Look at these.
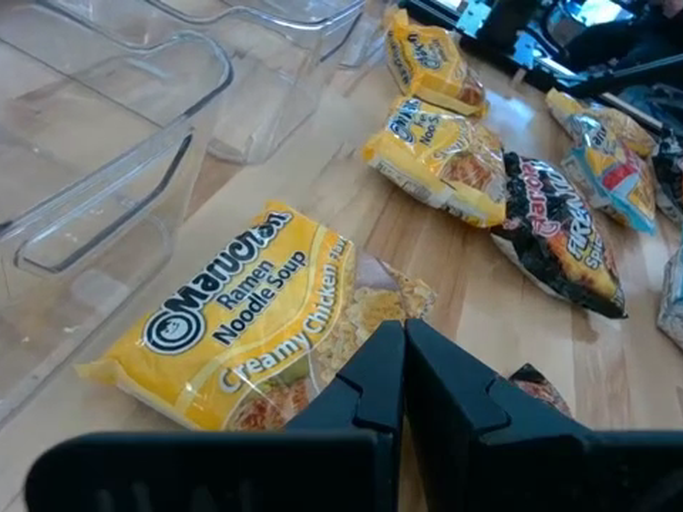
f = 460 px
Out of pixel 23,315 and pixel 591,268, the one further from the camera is pixel 591,268.
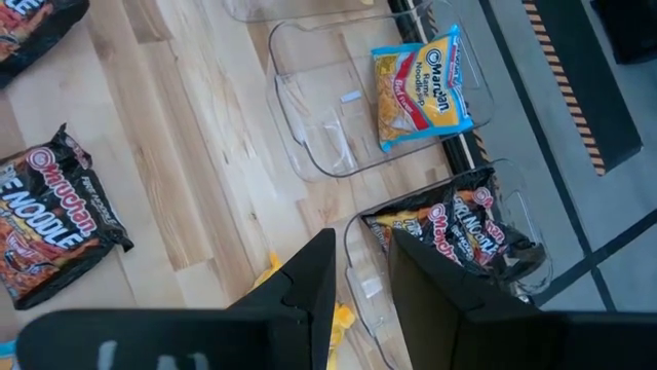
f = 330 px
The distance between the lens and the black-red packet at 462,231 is 411 mm.
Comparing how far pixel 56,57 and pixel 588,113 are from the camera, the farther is pixel 588,113.
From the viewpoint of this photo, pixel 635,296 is 1802 mm away.
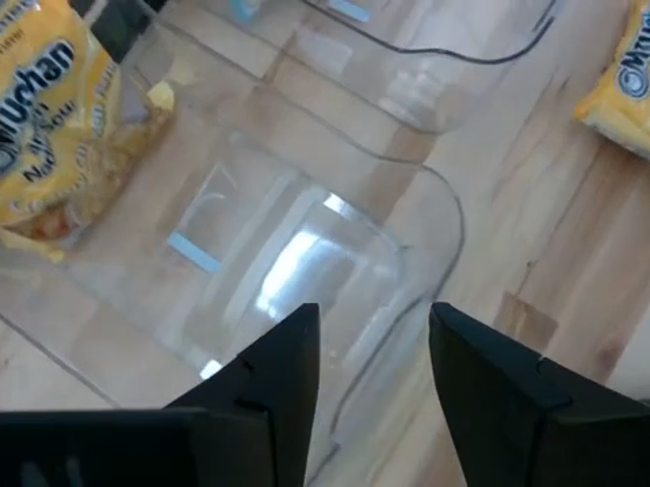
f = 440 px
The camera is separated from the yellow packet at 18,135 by 222 mm.
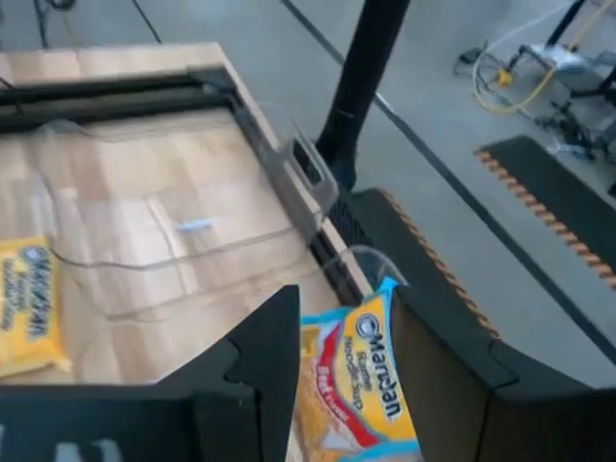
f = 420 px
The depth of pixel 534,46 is 2725 mm.
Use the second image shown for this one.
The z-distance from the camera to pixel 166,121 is 380 mm.
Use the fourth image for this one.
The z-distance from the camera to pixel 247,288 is 449 mm.
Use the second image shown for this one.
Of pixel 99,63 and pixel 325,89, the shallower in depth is pixel 99,63.
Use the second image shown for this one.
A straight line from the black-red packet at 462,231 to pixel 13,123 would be 502 mm long.
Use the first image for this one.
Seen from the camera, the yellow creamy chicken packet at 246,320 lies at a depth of 200 mm.
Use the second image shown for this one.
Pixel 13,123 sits 329 mm from the camera.
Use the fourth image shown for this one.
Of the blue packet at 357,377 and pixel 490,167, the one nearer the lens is the blue packet at 357,377.
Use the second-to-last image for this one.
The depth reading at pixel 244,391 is 63 mm.
